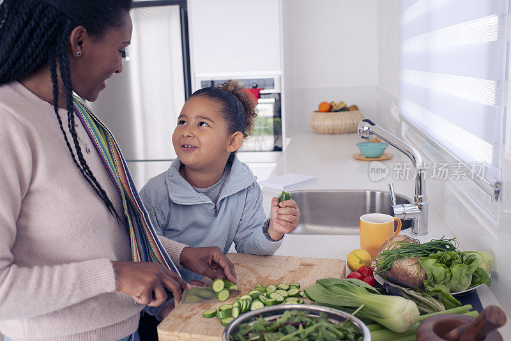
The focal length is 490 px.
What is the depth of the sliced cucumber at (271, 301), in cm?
88.7
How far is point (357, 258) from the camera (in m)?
1.130
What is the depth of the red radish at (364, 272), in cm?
103.9
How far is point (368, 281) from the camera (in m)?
1.003
